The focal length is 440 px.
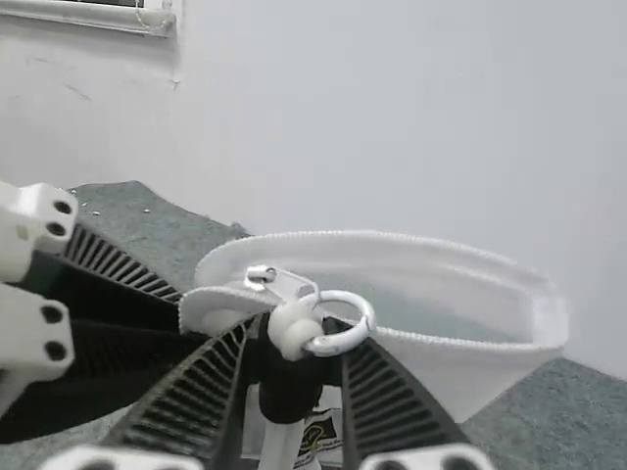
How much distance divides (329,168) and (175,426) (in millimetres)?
450

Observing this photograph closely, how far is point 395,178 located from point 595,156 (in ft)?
0.599

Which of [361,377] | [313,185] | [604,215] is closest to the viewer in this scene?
[361,377]

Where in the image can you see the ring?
[329,328]

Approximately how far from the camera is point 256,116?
55.2 cm

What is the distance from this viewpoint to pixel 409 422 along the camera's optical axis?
0.283 ft

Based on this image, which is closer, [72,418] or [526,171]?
[72,418]

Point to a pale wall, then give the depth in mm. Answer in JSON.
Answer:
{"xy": [391, 99], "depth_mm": 454}

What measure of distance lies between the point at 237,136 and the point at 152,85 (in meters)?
0.164

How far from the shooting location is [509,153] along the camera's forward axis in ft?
1.307

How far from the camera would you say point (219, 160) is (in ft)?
1.977

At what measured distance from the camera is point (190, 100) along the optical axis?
60.0 cm

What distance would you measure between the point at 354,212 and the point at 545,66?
0.238 metres

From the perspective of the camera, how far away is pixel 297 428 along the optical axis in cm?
13.5

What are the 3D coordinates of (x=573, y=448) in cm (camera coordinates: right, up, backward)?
(18.0, -15.2, -31.6)

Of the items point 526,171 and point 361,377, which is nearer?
point 361,377

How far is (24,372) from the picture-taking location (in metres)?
0.103

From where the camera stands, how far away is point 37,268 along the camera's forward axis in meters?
0.133

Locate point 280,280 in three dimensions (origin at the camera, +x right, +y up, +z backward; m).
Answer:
(-0.014, -0.015, -0.146)
